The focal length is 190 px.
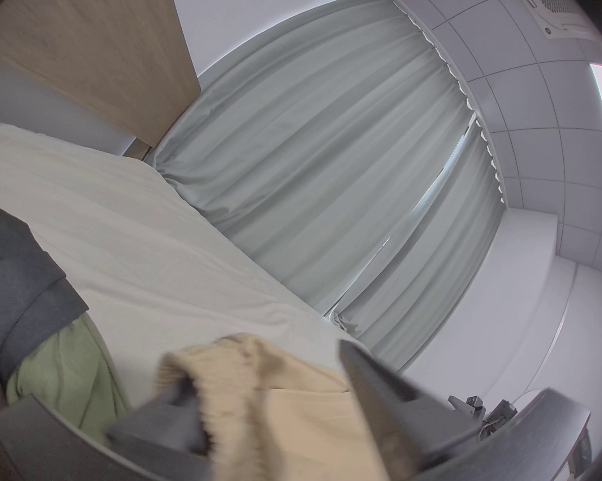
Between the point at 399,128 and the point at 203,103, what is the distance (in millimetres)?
1218

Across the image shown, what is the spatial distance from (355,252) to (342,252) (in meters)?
0.093

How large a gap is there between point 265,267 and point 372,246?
2.303 feet

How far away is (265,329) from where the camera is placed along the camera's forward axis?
1.381ft

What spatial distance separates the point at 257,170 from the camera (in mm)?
917

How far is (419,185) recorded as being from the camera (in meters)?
1.217

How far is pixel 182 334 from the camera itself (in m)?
0.206

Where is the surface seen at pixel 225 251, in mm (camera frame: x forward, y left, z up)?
(705, 301, -43)

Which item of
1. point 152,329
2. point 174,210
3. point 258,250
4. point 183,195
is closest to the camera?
point 152,329

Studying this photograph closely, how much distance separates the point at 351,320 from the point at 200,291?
1.217 meters

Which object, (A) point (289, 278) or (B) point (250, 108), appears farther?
(A) point (289, 278)

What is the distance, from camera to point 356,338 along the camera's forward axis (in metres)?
1.389

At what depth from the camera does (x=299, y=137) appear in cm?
95.0

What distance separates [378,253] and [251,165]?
0.987 m

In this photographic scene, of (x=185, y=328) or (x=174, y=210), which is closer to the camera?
(x=185, y=328)

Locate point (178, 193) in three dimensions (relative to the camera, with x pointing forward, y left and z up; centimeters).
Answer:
(80.7, 60.7, 24.0)

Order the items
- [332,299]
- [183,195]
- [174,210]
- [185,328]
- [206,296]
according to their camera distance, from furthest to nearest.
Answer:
[332,299] → [183,195] → [174,210] → [206,296] → [185,328]

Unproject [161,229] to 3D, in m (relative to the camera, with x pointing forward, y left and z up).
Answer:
(0.390, 0.344, 0.031)

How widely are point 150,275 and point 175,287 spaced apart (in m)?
0.048

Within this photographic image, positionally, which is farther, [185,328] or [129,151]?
[129,151]

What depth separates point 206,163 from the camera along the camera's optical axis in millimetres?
834

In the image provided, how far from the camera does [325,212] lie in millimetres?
1072

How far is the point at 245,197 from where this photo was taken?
0.917 meters
